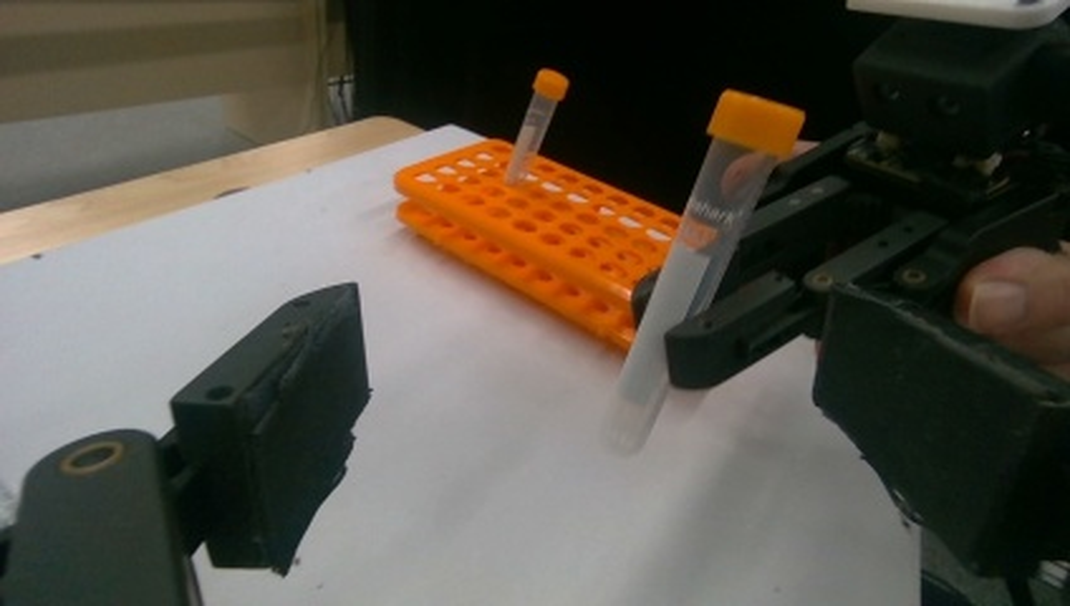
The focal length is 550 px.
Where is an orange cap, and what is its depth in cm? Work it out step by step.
Position in the image: (755, 122)
Opposite edges: (714, 109), (796, 136)
Apparent size = sqrt((796 - 714)^2 + (136 - 109)^2) = 86 px
True size: about 2.0 cm
Depth = focal length * true size / apparent size = 550 * 2.0 / 86 = 12.8 cm
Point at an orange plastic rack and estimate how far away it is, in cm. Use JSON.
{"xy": [558, 233], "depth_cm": 35.7}
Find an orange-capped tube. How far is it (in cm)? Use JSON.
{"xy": [551, 82], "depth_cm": 35.2}
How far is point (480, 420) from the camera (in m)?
0.29
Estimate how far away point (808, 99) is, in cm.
90.6
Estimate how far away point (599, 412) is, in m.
0.30
